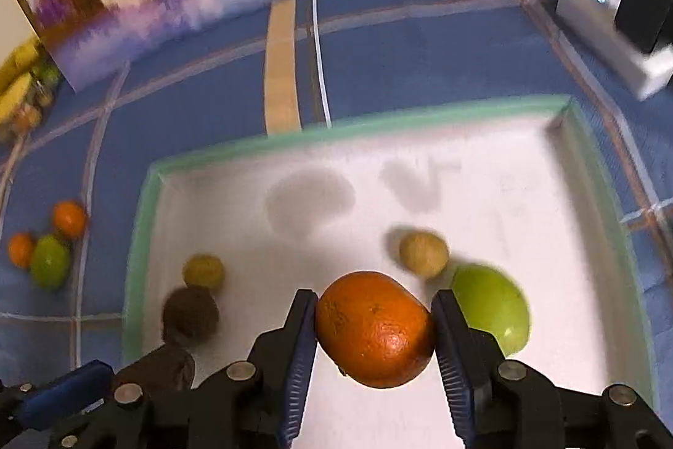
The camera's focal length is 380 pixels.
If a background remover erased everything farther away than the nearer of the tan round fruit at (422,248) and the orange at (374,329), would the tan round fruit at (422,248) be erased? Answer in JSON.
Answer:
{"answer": "yes"}
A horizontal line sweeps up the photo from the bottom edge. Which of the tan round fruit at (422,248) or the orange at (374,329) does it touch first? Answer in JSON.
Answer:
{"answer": "the orange"}
